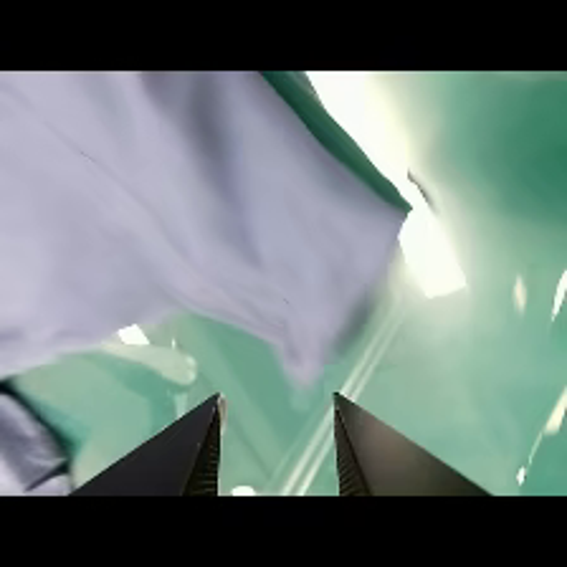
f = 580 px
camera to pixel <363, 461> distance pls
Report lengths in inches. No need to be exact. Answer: 5 inches
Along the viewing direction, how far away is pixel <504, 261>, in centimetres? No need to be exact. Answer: 21 centimetres
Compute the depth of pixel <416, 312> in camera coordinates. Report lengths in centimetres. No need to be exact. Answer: 24 centimetres
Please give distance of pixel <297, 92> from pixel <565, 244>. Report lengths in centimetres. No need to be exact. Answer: 11 centimetres
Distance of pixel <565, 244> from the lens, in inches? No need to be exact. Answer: 8 inches
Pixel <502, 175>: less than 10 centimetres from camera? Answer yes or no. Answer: no
